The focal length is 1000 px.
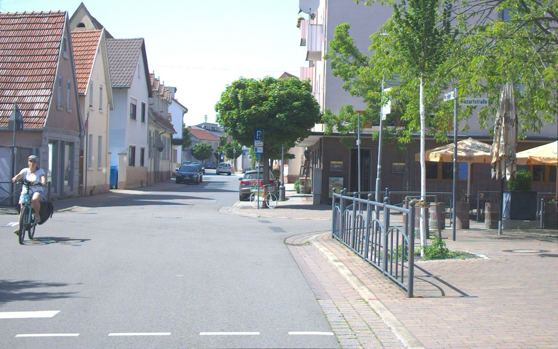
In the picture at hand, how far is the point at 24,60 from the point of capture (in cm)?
3975

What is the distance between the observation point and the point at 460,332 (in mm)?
8592

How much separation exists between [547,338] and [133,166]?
49463 mm

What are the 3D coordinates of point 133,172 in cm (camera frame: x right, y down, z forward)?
(-815, 8, 5661)

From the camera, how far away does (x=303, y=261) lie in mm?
15918

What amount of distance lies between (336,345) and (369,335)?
2.23ft

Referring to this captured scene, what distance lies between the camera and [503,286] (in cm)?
1168

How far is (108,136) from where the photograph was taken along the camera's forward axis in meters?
49.2

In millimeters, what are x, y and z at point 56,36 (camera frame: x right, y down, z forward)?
(-8929, -5402, 40227)

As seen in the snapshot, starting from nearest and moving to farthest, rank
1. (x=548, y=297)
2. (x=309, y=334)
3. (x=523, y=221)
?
1. (x=309, y=334)
2. (x=548, y=297)
3. (x=523, y=221)

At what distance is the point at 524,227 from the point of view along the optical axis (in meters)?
23.5

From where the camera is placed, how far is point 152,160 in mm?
64932

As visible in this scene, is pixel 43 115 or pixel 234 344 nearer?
pixel 234 344

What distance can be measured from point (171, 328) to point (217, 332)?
439mm

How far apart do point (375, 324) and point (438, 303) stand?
4.83 ft

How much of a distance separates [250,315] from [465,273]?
14.7ft

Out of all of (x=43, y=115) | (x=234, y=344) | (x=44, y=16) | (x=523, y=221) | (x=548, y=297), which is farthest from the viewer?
(x=44, y=16)

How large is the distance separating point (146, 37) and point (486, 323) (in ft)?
178

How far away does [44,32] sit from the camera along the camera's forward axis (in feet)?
133

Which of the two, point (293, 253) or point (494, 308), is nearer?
point (494, 308)

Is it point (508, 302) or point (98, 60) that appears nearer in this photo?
point (508, 302)

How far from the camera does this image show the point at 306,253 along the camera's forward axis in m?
18.1

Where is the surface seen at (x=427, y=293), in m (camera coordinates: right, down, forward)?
(1.69, 1.37, 11.21)
